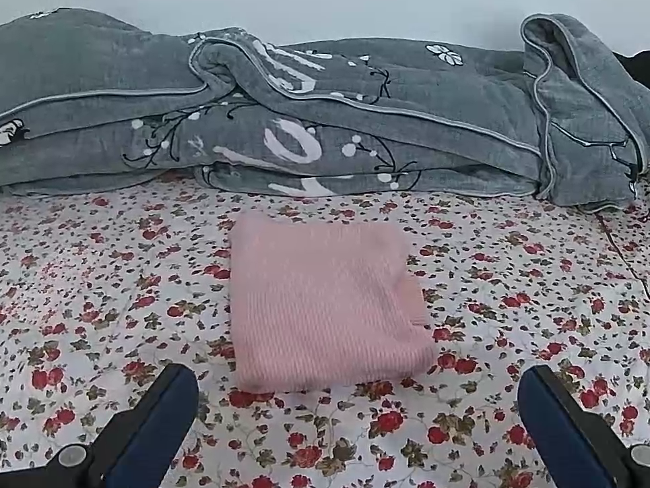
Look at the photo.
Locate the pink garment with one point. [328, 300]
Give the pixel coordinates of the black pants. I can't see the black pants here.
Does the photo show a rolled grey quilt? Yes.
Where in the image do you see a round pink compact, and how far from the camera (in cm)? I can't tell, because I don't see any round pink compact.
